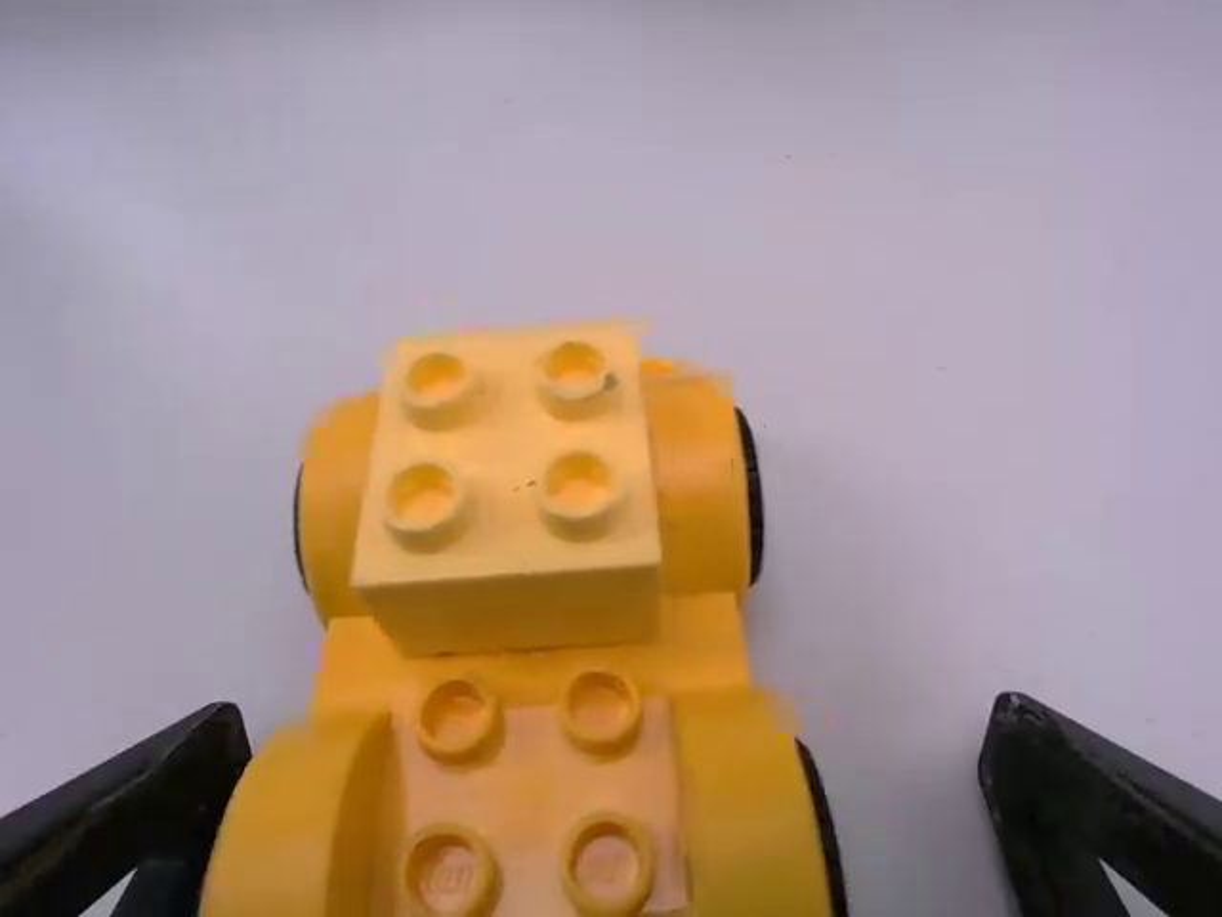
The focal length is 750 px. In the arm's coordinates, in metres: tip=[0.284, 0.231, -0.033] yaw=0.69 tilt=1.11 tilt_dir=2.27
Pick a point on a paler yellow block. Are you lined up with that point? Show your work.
Paler yellow block: pixel (505, 480)
Going straight down, the gripper lands at: (618, 742)
Error right in the image ≈ -0.012 m
Error up in the image ≈ 0.019 m
Image right, in the arm's axes = (cos(yaw), sin(yaw)) = (cos(0.69), sin(0.69)) = (0.771, 0.637)
Image up, in the arm's axes = (-sin(yaw), cos(yaw)) = (-0.637, 0.771)
Move = error right × image right + error up × image up = -0.012 × (0.771, 0.637) + 0.019 × (-0.637, 0.771) = (-0.021, 0.007) m
Goal = tip + move = (0.284, 0.231) + (-0.021, 0.007) = (0.263, 0.238) m
Length of the move = √((-0.021)² + 0.007²) = 0.022 m
Lined up (within 0.02 m)? 0.022 ≥ 0.02, so no
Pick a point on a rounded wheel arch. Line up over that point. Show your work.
Rounded wheel arch: pixel (294, 822)
Going straight down, the gripper lands at: (618, 742)
Error right in the image ≈ -0.030 m
Error up in the image ≈ -0.014 m
Image right, in the arm's axes = (cos(yaw), sin(yaw)) = (cos(0.69), sin(0.69)) = (0.771, 0.637)
Image up, in the arm's axes = (-sin(yaw), cos(yaw)) = (-0.637, 0.771)
Move = error right × image right + error up × image up = -0.030 × (0.771, 0.637) + (-0.014) × (-0.637, 0.771) = (-0.014, -0.030) m
Goal = tip + move = (0.284, 0.231) + (-0.014, -0.030) = (0.270, 0.201) m
Length of the move = √((-0.014)² + (-0.030)²) = 0.033 m
Lined up to begin with (within 0.02 m)? 0.033 ≥ 0.02, so no
